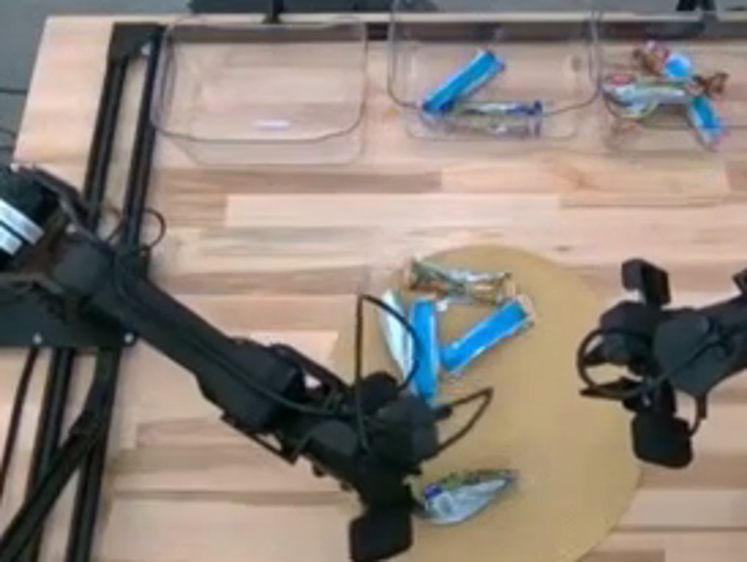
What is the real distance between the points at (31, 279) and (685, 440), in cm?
54.3
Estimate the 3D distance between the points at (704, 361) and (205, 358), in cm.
39.3
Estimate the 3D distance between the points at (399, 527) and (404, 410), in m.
0.103
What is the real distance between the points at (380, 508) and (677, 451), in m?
0.278
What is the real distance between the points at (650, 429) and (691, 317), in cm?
13.1
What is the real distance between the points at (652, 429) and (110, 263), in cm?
45.7
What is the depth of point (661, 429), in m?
0.730
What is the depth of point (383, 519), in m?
0.794
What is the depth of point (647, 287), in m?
0.798
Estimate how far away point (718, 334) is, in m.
0.643
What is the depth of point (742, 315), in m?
0.651
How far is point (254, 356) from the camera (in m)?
0.725
